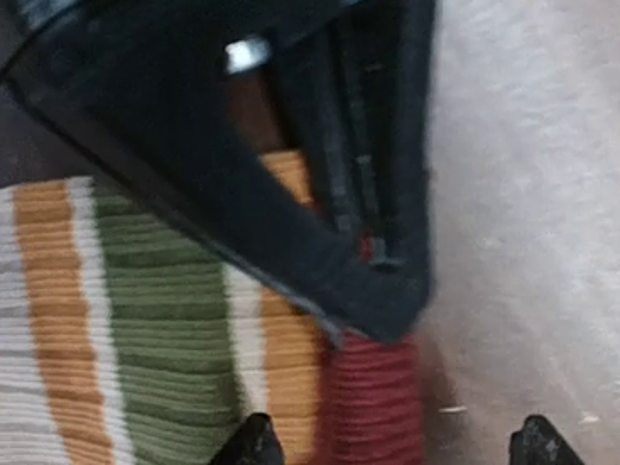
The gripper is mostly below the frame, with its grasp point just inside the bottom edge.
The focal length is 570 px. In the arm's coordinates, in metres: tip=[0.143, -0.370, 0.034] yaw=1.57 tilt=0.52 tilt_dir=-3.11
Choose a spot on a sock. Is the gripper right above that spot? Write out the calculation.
Sock: pixel (39, 339)
Where the gripper would land: (397, 414)
Offset right in the picture ≈ -0.089 m
Offset up in the picture ≈ 0.008 m
Picture right, in the arm's axes = (cos(yaw), sin(yaw)) = (cos(1.57), sin(1.57)) = (0.001, 1.000)
Picture up, in the arm's axes = (-sin(yaw), cos(yaw)) = (-1.000, 0.001)
Move = offset right · picture right + offset up · picture up = -0.089 · (0.001, 1.000) + 0.008 · (-1.000, 0.001) = (-0.008, -0.089) m
Goal = tip + move = (0.143, -0.370) + (-0.008, -0.089) = (0.135, -0.459) m
Length of the move = √((-0.008)² + (-0.089)²) = 0.089 m
Lined up (within 0.02 m)? 0.089 ≥ 0.02, so no
